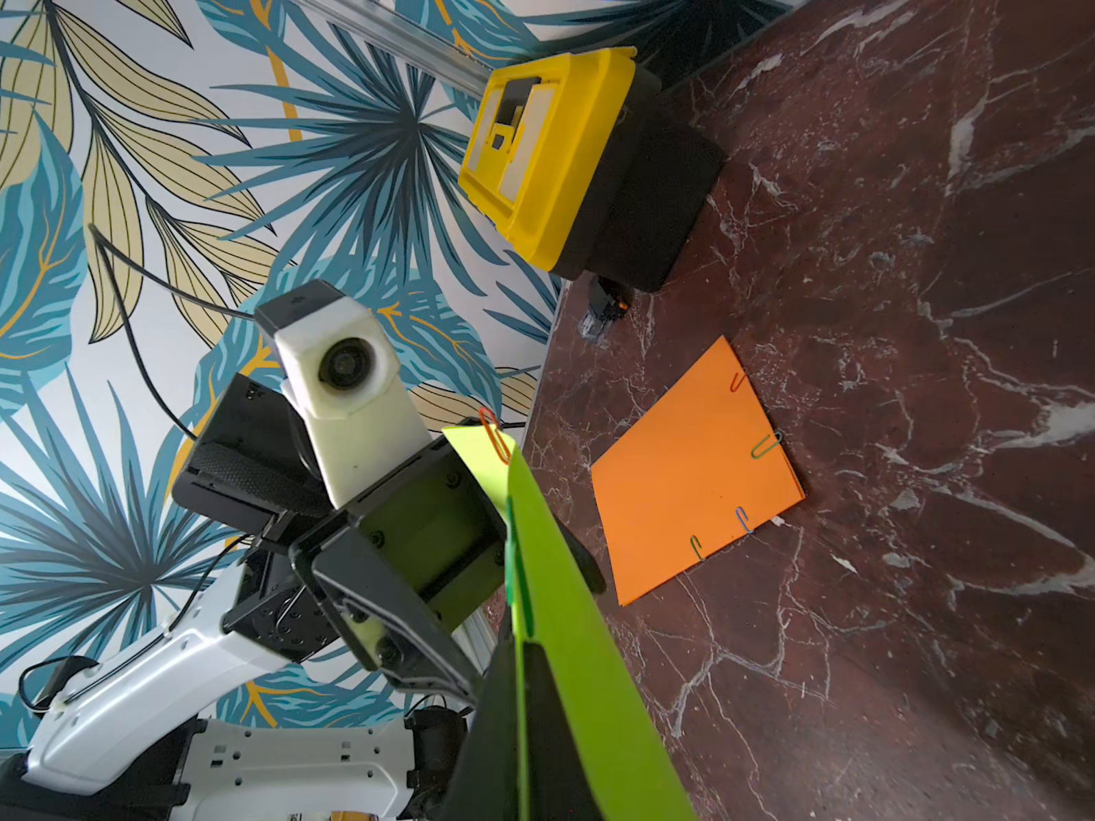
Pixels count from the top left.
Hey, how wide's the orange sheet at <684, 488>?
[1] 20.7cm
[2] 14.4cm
2
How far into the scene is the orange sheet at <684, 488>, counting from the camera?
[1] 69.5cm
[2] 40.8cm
2
